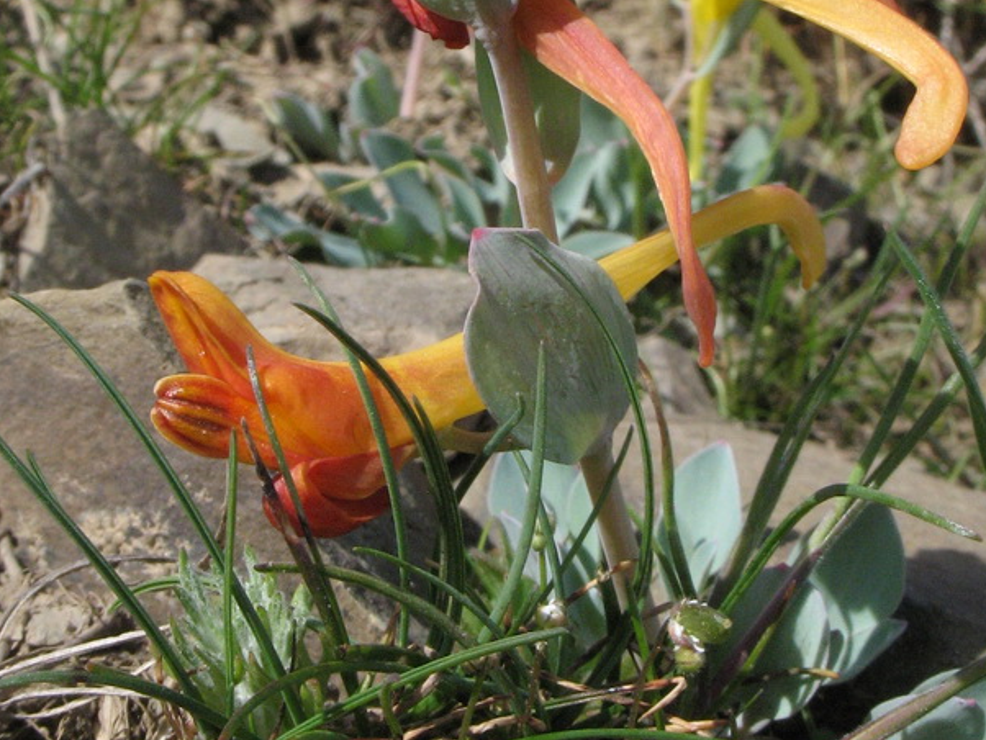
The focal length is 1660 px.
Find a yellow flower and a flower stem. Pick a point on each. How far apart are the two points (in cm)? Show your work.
Yellow flower: at (331, 390), depth ≈ 8.7 cm
Flower stem: at (541, 202), depth ≈ 8.6 cm
Difference across the image ≈ 1.5 cm
Depth difference = 8.7 - 8.6 = 0.1 cm
Distance = sqrt(difference across the image^2 + depth difference^2) = sqrt(1.5^2 + 0.1^2) = 1.5 cm
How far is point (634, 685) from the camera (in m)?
0.092
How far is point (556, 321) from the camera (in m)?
0.081
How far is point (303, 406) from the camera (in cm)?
8.6
